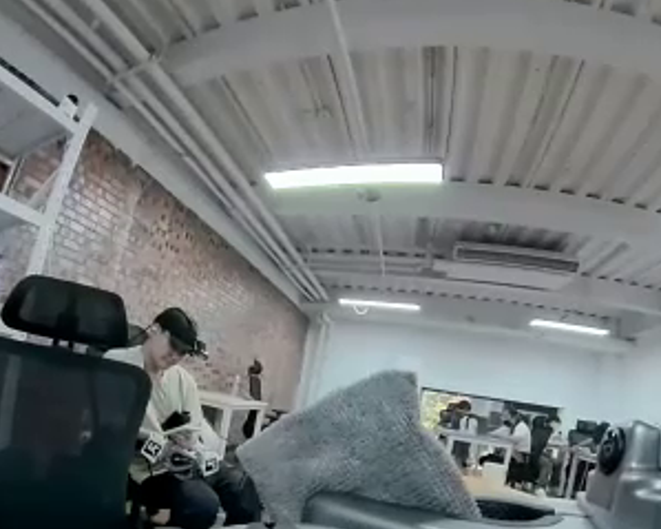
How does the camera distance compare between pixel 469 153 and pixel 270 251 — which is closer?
pixel 469 153

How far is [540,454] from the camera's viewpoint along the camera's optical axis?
11.805 ft

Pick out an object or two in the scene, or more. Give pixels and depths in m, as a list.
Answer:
- chair [27, 461]: 0.474 m
- cloth [359, 445]: 0.112 m

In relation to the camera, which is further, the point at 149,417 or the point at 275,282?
the point at 275,282

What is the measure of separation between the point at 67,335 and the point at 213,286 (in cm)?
268.6

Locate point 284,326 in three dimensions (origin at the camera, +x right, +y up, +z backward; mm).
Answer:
(-755, -1006, -5442)

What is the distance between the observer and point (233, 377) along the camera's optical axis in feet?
12.390

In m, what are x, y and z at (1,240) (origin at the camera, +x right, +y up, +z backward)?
(-1.600, 0.246, -1.228)

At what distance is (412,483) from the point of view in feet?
0.334

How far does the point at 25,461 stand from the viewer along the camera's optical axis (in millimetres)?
470

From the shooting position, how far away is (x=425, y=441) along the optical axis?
111 millimetres

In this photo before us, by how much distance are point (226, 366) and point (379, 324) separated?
9.161 feet

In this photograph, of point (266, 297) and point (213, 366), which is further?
point (266, 297)

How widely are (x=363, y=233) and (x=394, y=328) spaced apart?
73.40 inches

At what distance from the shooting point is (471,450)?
421.3 centimetres

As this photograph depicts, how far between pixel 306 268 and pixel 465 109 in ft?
9.569

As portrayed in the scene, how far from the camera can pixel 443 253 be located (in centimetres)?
456.0

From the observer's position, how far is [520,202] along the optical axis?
309.8cm
